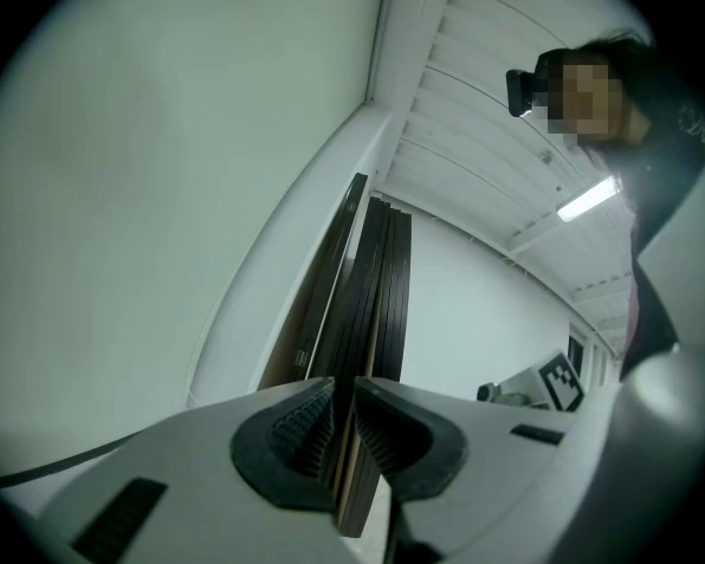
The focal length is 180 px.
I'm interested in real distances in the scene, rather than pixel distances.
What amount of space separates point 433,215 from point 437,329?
1.38 m

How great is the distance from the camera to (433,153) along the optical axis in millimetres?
1445

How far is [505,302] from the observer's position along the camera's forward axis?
1.96 metres

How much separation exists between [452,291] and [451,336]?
496mm

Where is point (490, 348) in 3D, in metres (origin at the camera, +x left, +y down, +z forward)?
(-1.643, 0.768, 1.754)

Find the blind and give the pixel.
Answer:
(141, 220)

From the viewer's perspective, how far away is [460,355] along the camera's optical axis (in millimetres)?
1678

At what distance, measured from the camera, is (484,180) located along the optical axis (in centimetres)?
145.0

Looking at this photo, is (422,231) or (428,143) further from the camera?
(422,231)

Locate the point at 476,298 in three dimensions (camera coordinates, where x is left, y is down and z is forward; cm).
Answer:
(-147.3, 18.7, 189.7)

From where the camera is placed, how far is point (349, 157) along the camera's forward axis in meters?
0.83

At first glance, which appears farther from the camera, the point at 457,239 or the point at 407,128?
the point at 457,239

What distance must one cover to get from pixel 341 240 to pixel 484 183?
177.7cm

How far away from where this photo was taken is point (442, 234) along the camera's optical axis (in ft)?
6.76

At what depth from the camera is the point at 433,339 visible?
168.0 cm

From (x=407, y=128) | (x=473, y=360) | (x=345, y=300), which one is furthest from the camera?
(x=473, y=360)

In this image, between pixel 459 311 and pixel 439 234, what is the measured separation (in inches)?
37.12

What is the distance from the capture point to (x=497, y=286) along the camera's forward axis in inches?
78.71
